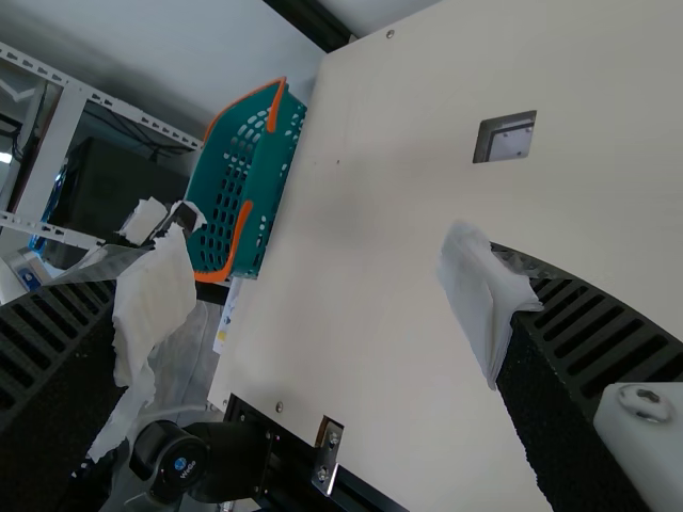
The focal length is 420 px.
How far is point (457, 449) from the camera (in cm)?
37.5
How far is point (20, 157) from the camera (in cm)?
103.3
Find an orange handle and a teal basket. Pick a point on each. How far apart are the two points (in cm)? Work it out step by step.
Orange handle: at (217, 276), depth ≈ 69.7 cm
Teal basket: at (252, 191), depth ≈ 67.9 cm
Offset across the image ≈ 15.3 cm
Depth offset = 69.7 - 67.9 = 1.8 cm
Total distance = sqrt(offset across the image^2 + depth offset^2) = sqrt(15.3^2 + 1.8^2) = 15.4 cm
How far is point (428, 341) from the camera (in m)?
0.428
